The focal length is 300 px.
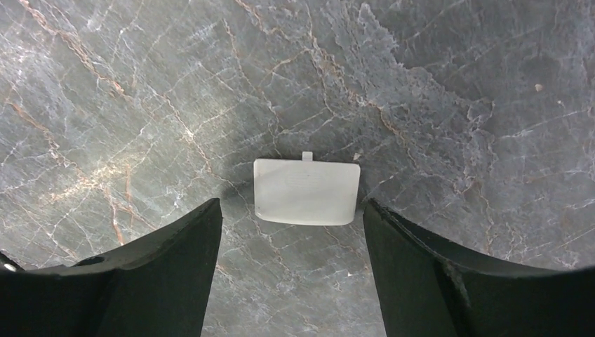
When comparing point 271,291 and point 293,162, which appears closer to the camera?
point 293,162

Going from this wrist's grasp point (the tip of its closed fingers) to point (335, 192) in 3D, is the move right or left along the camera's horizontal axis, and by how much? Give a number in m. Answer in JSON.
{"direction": "right", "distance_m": 0.020}

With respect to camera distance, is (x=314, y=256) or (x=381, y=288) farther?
(x=314, y=256)

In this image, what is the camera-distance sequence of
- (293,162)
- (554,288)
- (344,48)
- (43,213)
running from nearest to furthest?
(554,288), (344,48), (293,162), (43,213)

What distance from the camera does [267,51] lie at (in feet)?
0.388

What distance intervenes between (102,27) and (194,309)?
0.113m

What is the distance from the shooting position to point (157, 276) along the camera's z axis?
80 mm

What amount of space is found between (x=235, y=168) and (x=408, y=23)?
9.5 centimetres

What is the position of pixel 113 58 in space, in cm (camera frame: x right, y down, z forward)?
(-7.5, -4.5, 12.3)

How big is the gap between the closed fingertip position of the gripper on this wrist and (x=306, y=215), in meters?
0.009

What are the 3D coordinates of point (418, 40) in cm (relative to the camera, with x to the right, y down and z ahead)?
(4.6, -4.8, 11.3)

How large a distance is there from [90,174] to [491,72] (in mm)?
189

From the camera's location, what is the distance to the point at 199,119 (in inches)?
5.29

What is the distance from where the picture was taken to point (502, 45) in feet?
0.367

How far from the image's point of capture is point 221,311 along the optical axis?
204 mm

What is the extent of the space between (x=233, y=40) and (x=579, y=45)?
12.8 centimetres

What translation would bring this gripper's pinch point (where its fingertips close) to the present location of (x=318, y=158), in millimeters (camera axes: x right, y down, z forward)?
(12, -22, -9)

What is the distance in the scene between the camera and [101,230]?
173 millimetres

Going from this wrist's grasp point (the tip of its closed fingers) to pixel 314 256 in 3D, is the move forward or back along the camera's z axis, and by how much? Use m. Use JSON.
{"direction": "forward", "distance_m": 0.023}

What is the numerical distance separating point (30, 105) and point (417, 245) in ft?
0.561

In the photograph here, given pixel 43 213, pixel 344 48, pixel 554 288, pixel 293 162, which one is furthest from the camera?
pixel 43 213

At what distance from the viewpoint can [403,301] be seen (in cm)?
9.6

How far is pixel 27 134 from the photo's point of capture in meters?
0.144

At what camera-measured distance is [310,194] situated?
145 millimetres

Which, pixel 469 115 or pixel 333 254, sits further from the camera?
pixel 333 254

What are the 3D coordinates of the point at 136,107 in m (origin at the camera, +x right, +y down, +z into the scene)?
(-0.071, -0.027, 0.134)

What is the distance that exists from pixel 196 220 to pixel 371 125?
81 mm
